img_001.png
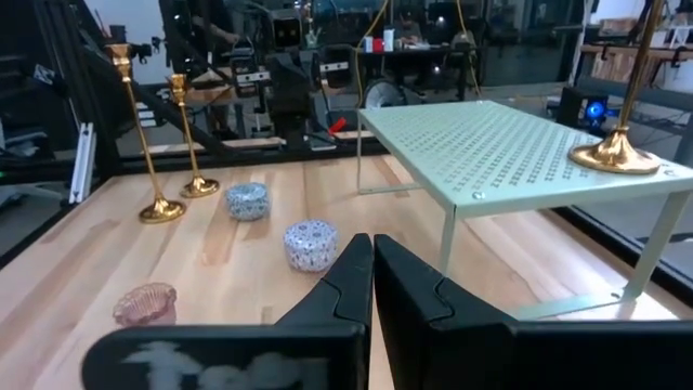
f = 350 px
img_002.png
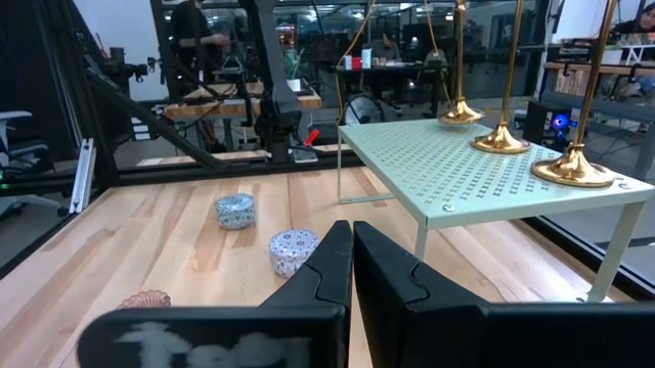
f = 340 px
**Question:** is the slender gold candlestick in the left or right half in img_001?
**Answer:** Left

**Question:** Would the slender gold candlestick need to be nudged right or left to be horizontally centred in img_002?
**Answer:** Left

